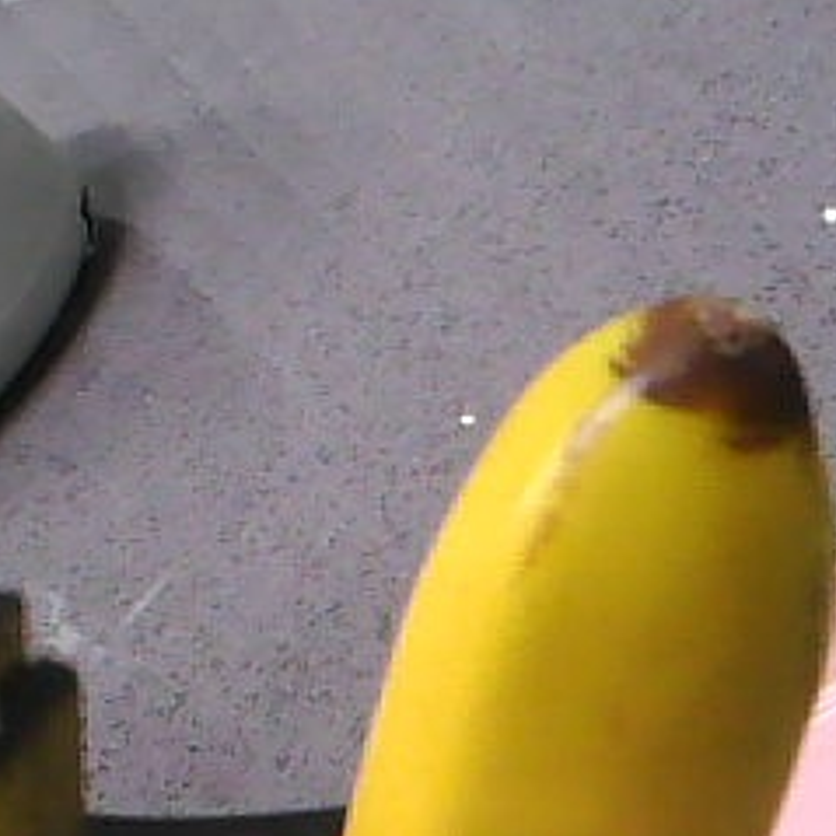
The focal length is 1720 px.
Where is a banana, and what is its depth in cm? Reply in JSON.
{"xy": [620, 617], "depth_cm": 12.4}
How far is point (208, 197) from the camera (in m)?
0.86
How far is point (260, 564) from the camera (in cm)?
62.5
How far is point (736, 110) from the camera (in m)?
0.64
